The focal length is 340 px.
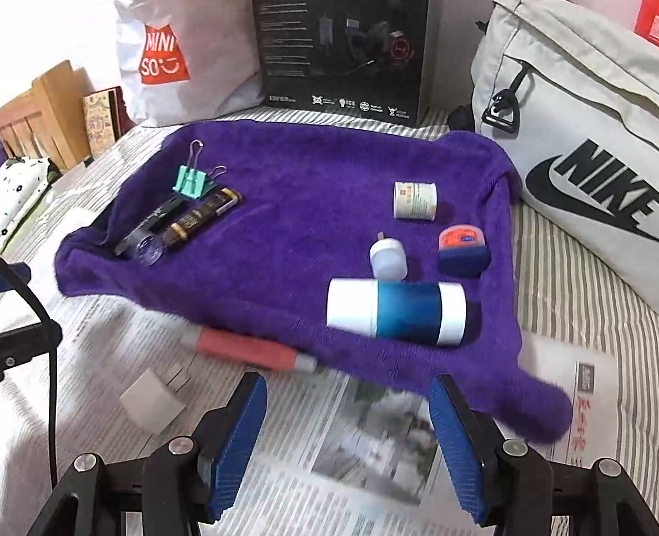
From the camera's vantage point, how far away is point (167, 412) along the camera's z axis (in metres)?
0.170

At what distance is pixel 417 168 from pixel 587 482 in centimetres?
28.2

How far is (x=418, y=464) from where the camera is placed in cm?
15.6

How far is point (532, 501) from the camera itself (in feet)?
0.161

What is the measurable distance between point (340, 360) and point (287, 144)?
0.232m

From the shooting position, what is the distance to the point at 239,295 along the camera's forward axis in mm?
230

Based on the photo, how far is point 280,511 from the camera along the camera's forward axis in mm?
144

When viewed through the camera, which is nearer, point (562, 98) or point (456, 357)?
point (456, 357)

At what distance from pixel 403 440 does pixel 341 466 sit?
0.037 m

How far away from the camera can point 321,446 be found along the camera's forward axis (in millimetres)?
167

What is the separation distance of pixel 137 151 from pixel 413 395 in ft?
1.489

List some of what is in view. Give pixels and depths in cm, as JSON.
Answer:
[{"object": "small white bottle", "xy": [389, 259], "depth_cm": 21.7}, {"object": "white-and-blue bottle", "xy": [397, 309], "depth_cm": 17.7}, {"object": "white tub", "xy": [415, 201], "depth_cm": 25.0}, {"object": "black headset box", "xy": [342, 26], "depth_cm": 31.4}, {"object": "pink tube", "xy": [253, 348], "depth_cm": 19.6}, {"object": "brown-gold lighter", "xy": [200, 220], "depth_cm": 27.2}]

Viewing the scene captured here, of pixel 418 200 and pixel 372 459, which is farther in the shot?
pixel 418 200

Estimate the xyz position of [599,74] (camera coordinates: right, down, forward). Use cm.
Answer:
(21.1, -16.2, 17.6)

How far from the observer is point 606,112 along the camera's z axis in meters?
0.180

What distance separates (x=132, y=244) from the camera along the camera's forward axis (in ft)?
0.807

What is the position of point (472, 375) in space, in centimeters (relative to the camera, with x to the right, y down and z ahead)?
(7.0, 5.3, 15.2)
